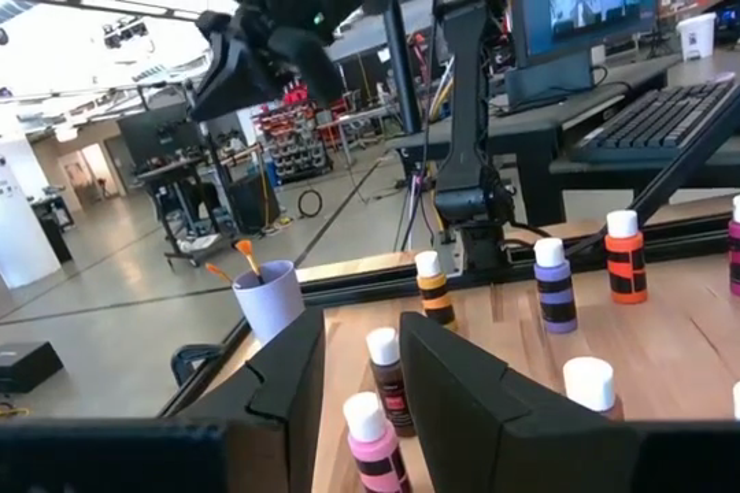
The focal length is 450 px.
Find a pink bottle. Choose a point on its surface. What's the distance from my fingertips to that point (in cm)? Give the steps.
Where the fingertips would meet: pixel (363, 328), depth ≈ 11.0 cm
Pink bottle: pixel (374, 444), depth ≈ 30.1 cm
Forward = object depth - fingertip depth = 30.1 - 11.0 = 19.1 cm
Right of the fingertips ≈ 2.6 cm
Down from the fingertips ≈ 11.3 cm
Total distance = √(forward² + right² + down²) = √(19.1² + 2.6² + 11.3²) = 22.3 cm
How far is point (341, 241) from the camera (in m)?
3.559
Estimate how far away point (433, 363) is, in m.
0.081
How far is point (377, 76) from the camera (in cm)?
505.3
